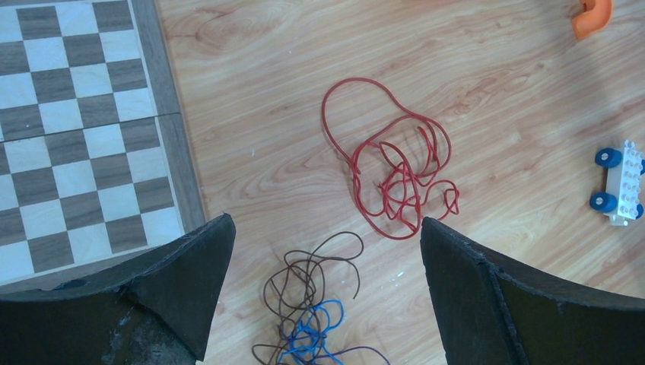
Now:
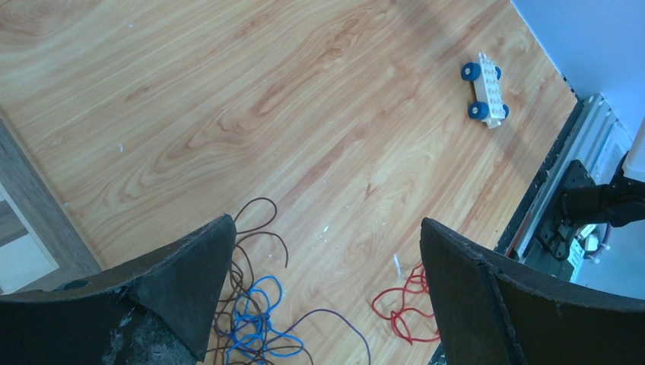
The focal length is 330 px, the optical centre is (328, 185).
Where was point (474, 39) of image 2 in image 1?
[625, 122]
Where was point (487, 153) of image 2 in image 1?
[598, 250]
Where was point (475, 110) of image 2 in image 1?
[599, 201]
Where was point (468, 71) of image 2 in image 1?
[605, 156]
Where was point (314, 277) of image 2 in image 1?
[375, 315]
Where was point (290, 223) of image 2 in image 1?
[369, 259]
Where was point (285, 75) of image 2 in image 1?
[407, 120]
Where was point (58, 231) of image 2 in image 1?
[192, 210]
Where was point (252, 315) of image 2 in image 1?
[311, 329]
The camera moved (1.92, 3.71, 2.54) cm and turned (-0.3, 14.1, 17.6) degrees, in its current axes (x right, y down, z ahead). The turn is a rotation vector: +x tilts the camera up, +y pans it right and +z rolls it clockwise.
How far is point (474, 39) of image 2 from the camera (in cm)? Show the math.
In image 1: (625, 122)
Lens distortion: small
With the camera's turn undone = (625, 122) rotated by (0.3, -14.1, -17.6) degrees = (478, 67)
Parallax in y = 67 - 39 = 28 px
Pixels from centre = 67 - 185 = -118 px
Depth = (focal length × move down - pixels from centre × move ahead) / parallax = (330 × 3.71 - (-118) × 2.54) / 28 = (1224.3 - (-299.72)) / 28 = 1524.02 / 28 = 54.4 cm
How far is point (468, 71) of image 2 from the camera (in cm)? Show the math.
In image 1: (605, 156)
Lens distortion: small
With the camera's turn undone = (605, 156) rotated by (0.3, -14.1, -17.6) degrees = (472, 99)
Parallax in y = 99 - 71 = 28 px
Pixels from centre = 99 - 185 = -86 px
Depth = (focal length × move down - pixels from centre × move ahead) / parallax = (330 × 3.71 - (-86) × 2.54) / 28 = (1224.3 - (-218.44)) / 28 = 1442.74 / 28 = 51.5 cm
